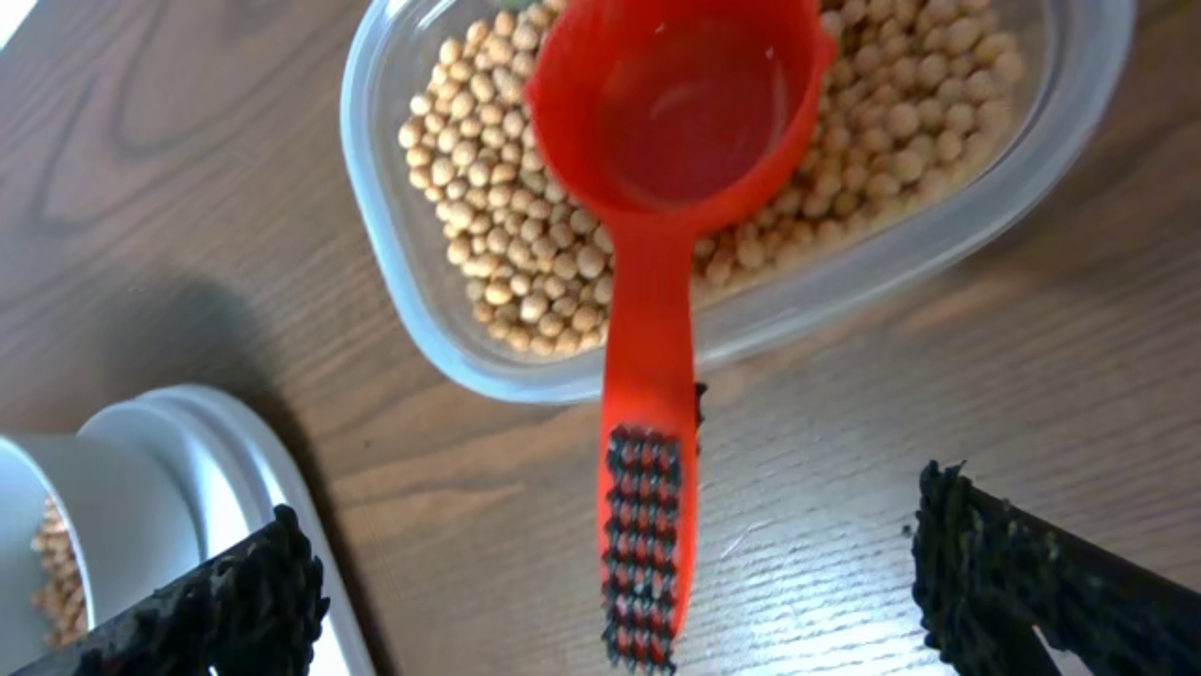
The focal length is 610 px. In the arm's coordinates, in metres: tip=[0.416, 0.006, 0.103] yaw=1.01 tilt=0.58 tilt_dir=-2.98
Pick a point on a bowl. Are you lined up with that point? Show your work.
Bowl: at (1074, 30)
Where the gripper would land: (655, 507)
Offset right in the image: about 0.071 m
Offset up in the image: about 0.086 m
Image right, in the arm's axes = (cos(yaw), sin(yaw)) = (cos(1.01), sin(1.01)) = (0.532, 0.847)
Image up, in the arm's axes = (-sin(yaw), cos(yaw)) = (-0.847, 0.532)
Move = offset right * image right + offset up * image up = 0.071 * (0.532, 0.847) + 0.086 * (-0.847, 0.532) = (-0.035, 0.106) m
New position = tip + move = (0.416, 0.006) + (-0.035, 0.106) = (0.381, 0.112) m
Length of the move = sqrt((-0.035)^2 + 0.106^2) = 0.112 m
Lined up (within 0.02 m)? 0.112 >= 0.02, so no
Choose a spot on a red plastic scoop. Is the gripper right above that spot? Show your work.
Red plastic scoop: at (672, 94)
Where the gripper would land: (655, 507)
Offset right in the image: about -0.006 m (measured in the arm's xy plane; from this camera angle, the point appears right of the landing spot)
Offset up in the image: about 0.093 m
Image right, in the arm's axes = (cos(yaw), sin(yaw)) = (cos(1.01), sin(1.01)) = (0.532, 0.847)
Image up, in the arm's axes = (-sin(yaw), cos(yaw)) = (-0.847, 0.532)
Move = offset right * image right + offset up * image up = -0.006 * (0.532, 0.847) + 0.093 * (-0.847, 0.532) = (-0.082, 0.044) m
New position = tip + move = (0.416, 0.006) + (-0.082, 0.044) = (0.334, 0.050) m
Length of the move = sqrt((-0.082)^2 + 0.044^2) = 0.093 m
Lined up (within 0.02 m)? 0.093 >= 0.02, so no
